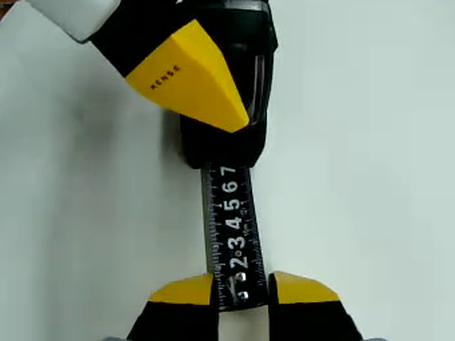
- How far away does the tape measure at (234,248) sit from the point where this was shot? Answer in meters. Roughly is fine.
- Roughly 0.12 m.
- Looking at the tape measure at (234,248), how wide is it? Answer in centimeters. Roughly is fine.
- Around 2 cm, I'd say.
